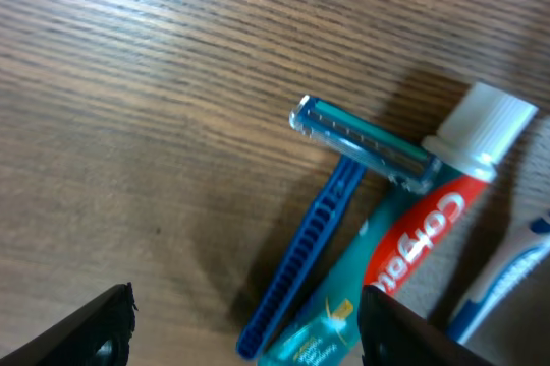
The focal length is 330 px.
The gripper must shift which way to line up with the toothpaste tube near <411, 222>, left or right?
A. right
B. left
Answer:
A
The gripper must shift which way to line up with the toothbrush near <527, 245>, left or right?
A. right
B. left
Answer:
A
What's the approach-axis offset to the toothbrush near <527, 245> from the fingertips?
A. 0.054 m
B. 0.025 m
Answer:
B
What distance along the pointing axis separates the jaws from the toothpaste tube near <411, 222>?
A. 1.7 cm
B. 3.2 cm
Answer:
A
